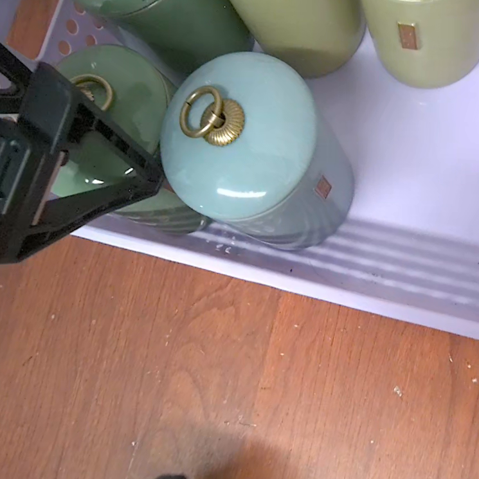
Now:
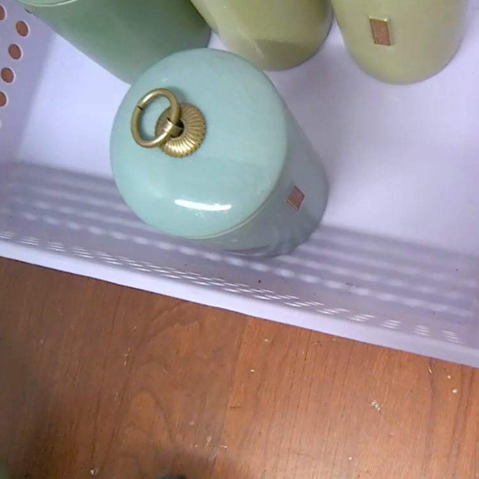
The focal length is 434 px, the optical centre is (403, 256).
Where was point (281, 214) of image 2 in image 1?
[310, 203]
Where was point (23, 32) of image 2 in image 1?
[91, 44]
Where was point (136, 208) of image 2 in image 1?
[180, 191]
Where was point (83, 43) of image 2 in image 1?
[142, 50]
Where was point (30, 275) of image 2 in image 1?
[87, 261]
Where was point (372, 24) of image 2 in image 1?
[400, 29]
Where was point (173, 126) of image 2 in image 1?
[217, 118]
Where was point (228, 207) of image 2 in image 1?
[262, 194]
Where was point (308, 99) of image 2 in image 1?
[339, 103]
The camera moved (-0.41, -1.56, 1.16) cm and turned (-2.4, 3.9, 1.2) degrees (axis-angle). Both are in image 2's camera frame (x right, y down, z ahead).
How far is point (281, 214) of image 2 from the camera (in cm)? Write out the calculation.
In image 1: (310, 203)
Lens distortion: small
Without the rotation = (310, 203) rotated by (2.4, -3.9, -1.2) degrees = (277, 186)
Shift in y = 186 − 214 = -28 px
Pixels from centre = 186 − 256 = -70 px
Depth = (focal length × move down − pixels from centre × move ahead) ÷ shift = (434 × (-1.56) − (-70) × 1.16) ÷ (-28) = (-677.04 − (-81.2)) ÷ (-28) = -595.84 ÷ (-28) = 21.3 cm
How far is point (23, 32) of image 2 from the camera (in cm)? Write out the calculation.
In image 1: (91, 44)
Lens distortion: small, but non-square pixels can throw off triangulation
Depth ≈ 27.4 cm
